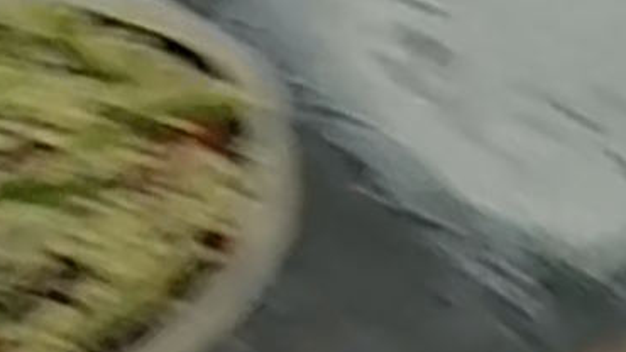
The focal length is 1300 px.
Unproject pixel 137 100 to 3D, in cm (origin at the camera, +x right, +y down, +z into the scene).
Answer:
(-10.1, -4.4, 75.0)

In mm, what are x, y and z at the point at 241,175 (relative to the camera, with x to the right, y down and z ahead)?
(-40, 0, 721)

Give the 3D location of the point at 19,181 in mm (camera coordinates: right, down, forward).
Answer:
(-162, 3, 713)

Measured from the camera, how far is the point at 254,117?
74.4 centimetres

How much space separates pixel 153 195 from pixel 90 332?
0.291 ft

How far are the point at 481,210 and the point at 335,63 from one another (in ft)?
0.42

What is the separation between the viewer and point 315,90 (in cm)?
76.3

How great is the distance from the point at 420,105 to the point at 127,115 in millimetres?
170

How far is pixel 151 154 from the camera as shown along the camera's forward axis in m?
0.73

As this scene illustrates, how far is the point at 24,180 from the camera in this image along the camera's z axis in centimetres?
71.4

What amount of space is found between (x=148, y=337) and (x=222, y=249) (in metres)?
0.06

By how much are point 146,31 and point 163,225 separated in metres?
0.14

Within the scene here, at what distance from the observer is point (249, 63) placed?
0.77 meters

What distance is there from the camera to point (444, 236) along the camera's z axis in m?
0.72

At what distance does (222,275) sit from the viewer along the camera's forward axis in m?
0.68

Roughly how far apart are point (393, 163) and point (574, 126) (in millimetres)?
111

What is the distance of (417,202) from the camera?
0.73 meters

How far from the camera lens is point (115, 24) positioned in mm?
783

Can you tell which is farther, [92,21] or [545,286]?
[92,21]
